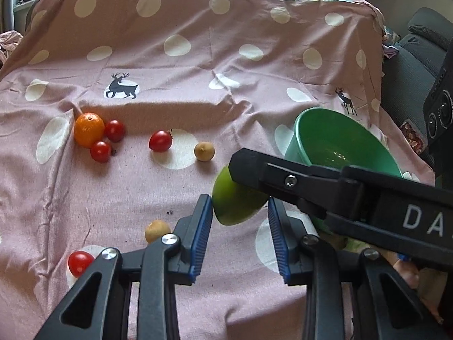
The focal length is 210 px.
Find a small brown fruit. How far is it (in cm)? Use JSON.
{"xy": [203, 152], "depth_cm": 25.1}
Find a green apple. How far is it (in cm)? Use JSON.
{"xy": [233, 204], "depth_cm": 10.8}
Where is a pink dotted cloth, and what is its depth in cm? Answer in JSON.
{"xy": [208, 70], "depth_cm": 42.4}
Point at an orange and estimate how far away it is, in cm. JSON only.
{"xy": [89, 129], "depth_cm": 20.1}
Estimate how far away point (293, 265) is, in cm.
7.0
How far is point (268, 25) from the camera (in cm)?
53.5
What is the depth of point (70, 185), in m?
0.172
